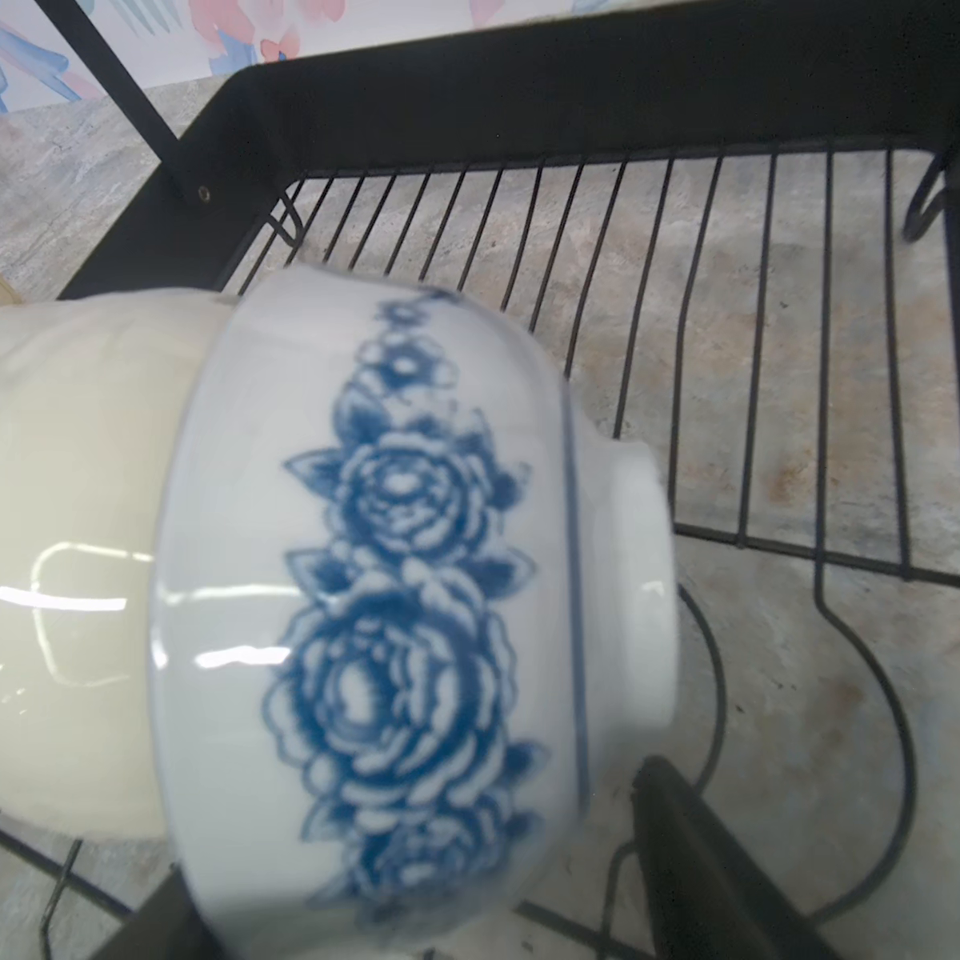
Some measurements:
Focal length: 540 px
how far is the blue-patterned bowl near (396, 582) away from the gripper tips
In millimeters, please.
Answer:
About 50 mm.
